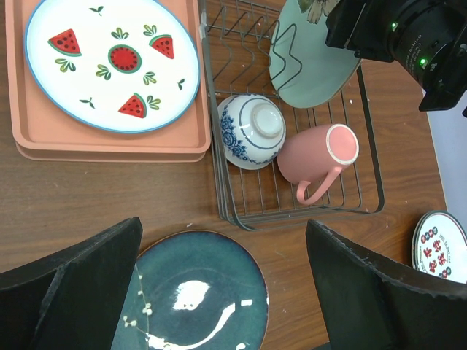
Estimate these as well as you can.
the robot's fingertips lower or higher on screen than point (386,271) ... higher
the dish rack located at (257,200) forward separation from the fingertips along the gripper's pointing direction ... 19.6 centimeters
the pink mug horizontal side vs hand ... right
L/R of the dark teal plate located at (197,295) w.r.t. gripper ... left
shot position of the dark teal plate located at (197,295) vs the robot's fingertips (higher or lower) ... lower
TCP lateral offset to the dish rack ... right: 4.0 centimeters
